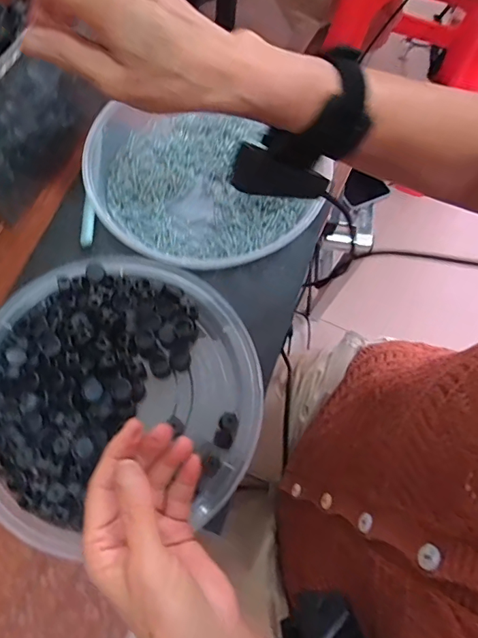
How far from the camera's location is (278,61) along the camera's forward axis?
24.5 centimetres

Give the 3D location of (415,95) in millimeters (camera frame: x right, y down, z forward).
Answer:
(106, -138, 288)

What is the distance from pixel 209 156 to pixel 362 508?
0.343m

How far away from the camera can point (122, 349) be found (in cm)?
35.3

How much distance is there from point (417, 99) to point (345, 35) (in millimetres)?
874

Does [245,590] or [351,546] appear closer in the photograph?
[351,546]

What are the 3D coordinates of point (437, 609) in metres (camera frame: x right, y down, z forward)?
(0.087, 0.129, 0.209)

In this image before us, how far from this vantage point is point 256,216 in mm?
421

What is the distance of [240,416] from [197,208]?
203 millimetres

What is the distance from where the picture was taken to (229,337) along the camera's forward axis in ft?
1.227

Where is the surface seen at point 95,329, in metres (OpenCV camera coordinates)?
(-0.119, 0.009, 0.350)

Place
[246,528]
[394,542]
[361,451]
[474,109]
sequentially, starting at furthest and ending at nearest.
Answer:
[246,528]
[361,451]
[474,109]
[394,542]

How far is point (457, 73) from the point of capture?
1.323 m

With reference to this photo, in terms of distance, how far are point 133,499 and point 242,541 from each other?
0.965 ft

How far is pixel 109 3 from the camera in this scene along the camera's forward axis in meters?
0.197

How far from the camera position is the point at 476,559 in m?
0.200

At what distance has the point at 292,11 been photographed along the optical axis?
3.190ft

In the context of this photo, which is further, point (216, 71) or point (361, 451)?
point (361, 451)

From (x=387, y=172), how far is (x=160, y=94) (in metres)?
0.170

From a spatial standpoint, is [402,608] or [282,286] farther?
[282,286]

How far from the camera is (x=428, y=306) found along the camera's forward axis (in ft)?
2.972

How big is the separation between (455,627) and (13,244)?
439mm

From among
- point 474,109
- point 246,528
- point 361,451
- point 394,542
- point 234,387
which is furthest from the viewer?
point 246,528
